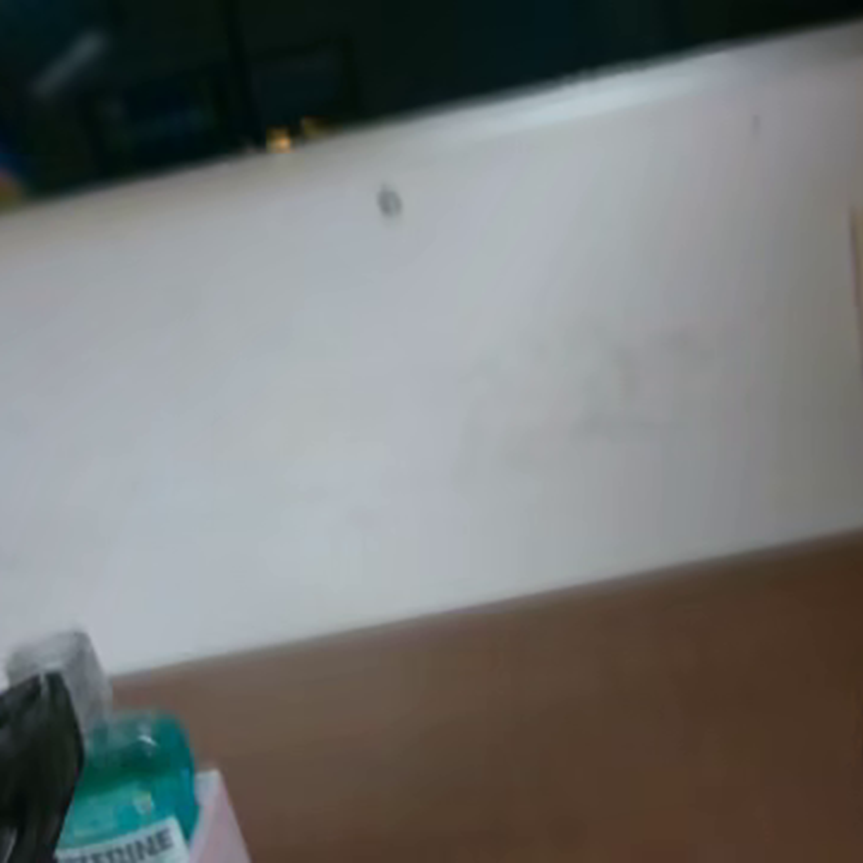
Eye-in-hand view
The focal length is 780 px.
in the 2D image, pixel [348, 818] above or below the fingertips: below
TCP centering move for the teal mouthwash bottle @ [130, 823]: left: 130 millimeters; down: 202 millimeters
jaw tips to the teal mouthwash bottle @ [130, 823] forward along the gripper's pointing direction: 144 millimeters
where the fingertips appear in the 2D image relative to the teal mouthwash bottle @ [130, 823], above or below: above
